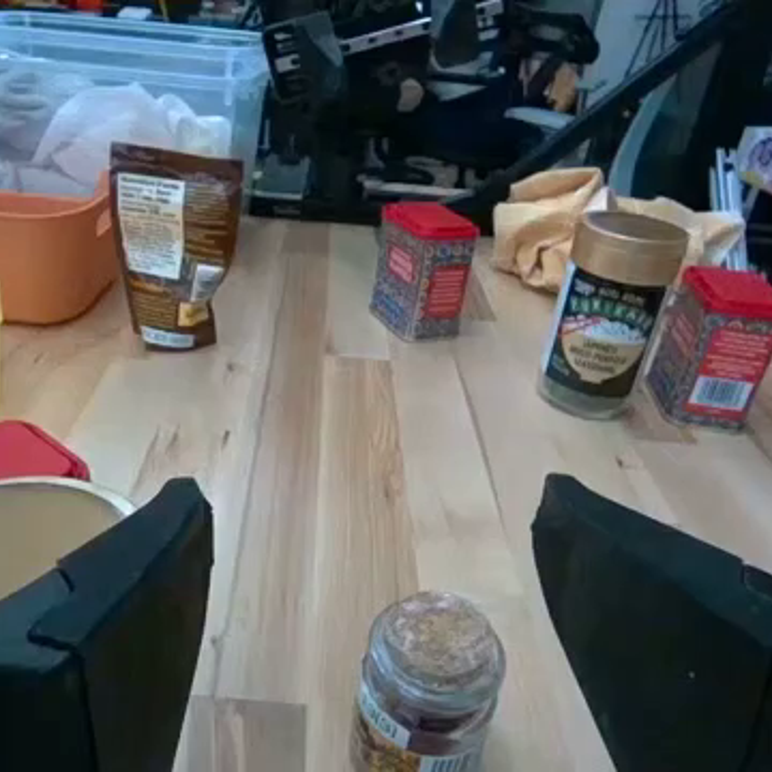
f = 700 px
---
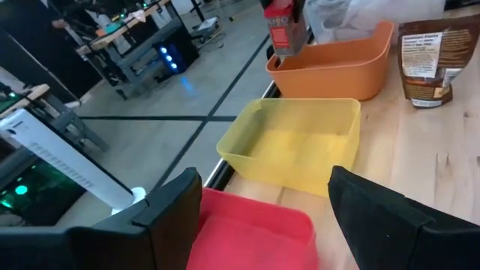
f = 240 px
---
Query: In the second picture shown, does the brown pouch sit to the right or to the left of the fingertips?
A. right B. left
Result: A
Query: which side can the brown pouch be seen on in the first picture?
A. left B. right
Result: A
